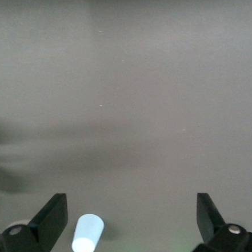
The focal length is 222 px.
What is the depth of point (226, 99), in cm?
54.6
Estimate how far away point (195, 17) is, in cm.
49.5
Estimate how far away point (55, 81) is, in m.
0.530
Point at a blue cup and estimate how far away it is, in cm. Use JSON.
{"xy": [88, 235], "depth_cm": 57.0}
